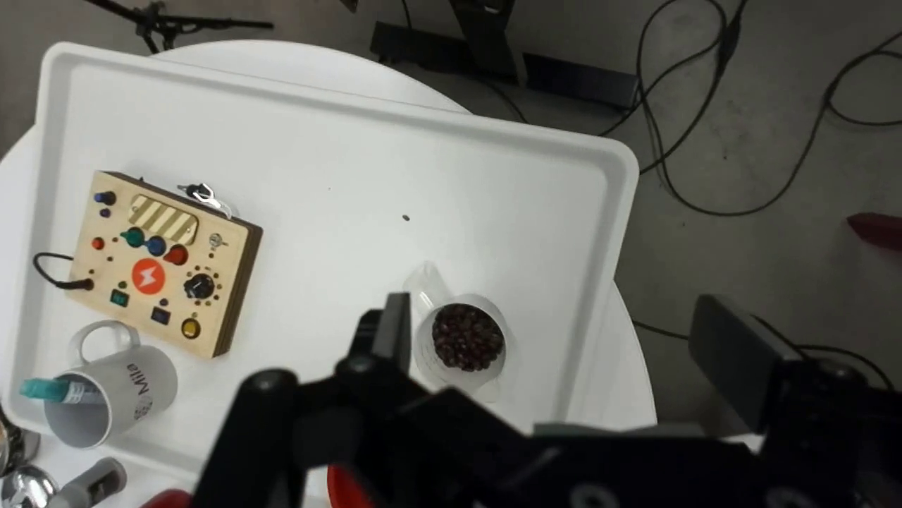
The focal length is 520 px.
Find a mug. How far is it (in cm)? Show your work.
Location: (132, 378)
Endpoints: (76, 333), (129, 428)
Size in the image = √((129 - 76)² + (428 - 333)²) = 109 px
True size ≈ 12.1 cm
Depth = focal length × true size / size in the image = 520 × 12.1 / 109 = 57.7 cm
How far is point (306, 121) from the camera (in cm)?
54.9
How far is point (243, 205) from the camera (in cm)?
57.1
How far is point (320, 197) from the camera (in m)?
0.552
